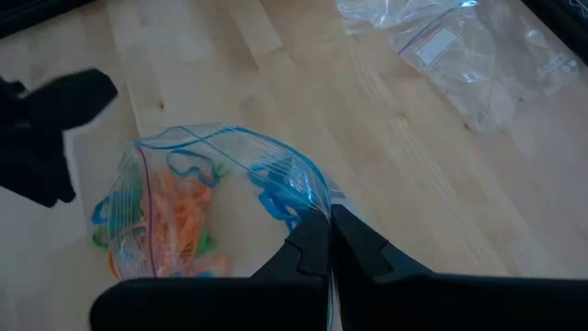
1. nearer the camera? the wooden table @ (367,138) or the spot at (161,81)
the wooden table @ (367,138)
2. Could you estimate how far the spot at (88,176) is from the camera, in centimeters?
36.0 cm
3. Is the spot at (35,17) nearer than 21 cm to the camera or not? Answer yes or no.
no
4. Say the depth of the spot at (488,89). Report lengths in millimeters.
337 mm
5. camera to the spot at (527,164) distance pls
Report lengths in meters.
0.307 m
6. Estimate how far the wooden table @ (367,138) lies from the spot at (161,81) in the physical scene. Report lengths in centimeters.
27.9 cm
